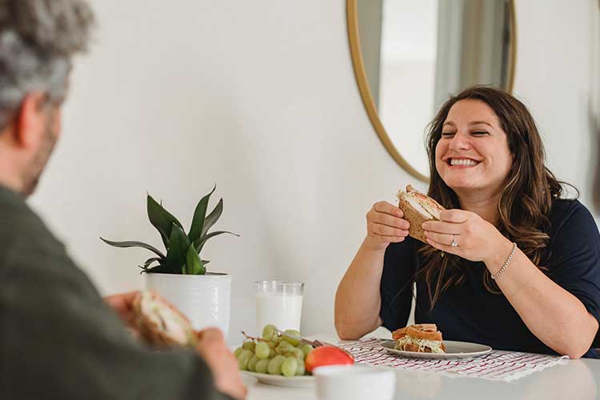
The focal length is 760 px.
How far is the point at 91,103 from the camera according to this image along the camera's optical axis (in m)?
1.40

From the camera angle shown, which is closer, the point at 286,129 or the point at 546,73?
the point at 286,129

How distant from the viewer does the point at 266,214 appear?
1.79 metres

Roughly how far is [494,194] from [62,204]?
1068mm

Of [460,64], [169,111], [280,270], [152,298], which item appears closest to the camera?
[152,298]

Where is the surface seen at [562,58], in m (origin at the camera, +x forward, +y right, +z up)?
(2.98, 1.03, 0.56)

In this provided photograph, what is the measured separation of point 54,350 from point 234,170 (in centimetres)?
112

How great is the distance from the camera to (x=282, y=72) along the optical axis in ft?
5.94

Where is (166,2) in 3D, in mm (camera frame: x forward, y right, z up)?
(1536, -270, 399)

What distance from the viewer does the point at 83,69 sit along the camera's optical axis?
1.39 m

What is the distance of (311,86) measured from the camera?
1888 mm

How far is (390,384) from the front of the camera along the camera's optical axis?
0.89m

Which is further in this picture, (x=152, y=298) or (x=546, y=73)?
(x=546, y=73)

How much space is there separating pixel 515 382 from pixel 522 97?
1722 millimetres

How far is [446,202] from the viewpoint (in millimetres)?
1978

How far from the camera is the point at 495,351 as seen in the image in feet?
5.44

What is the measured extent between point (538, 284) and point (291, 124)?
26.9 inches

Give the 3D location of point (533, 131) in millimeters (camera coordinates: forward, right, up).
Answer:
(1887, 580, 170)

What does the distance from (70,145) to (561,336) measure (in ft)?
3.49

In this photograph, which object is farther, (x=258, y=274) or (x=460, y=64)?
(x=460, y=64)

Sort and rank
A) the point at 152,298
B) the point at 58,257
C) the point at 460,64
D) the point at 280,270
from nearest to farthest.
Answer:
the point at 58,257, the point at 152,298, the point at 280,270, the point at 460,64

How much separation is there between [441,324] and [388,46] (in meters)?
0.80

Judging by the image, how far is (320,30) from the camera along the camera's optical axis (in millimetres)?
1905
